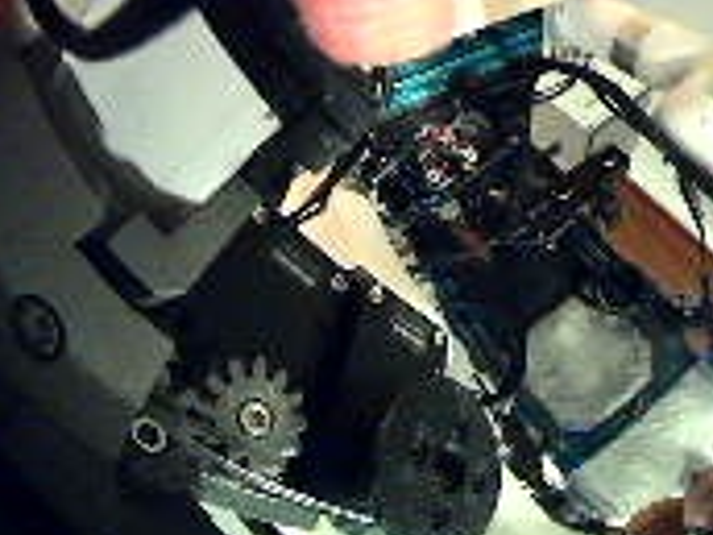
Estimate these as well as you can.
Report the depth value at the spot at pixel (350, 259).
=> Approximately 9.7 in.
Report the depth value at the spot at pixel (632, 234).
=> Approximately 47.6 in.
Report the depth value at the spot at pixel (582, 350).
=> Approximately 23.4 in.
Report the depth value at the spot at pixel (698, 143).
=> Approximately 7.1 in.
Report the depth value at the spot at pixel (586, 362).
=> Approximately 23.0 in.
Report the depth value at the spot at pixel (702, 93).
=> Approximately 6.2 in.
